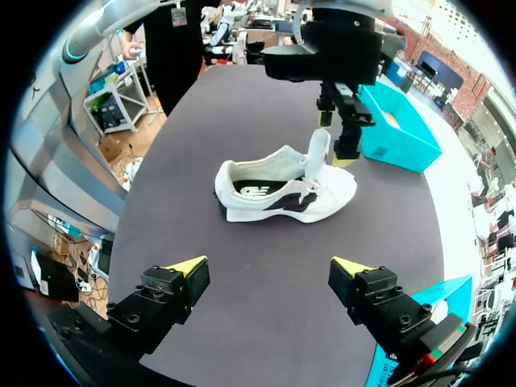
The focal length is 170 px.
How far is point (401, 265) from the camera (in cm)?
30.9
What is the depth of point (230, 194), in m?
0.266
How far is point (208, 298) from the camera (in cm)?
26.0
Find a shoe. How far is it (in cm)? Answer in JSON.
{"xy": [282, 189], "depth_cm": 26.0}
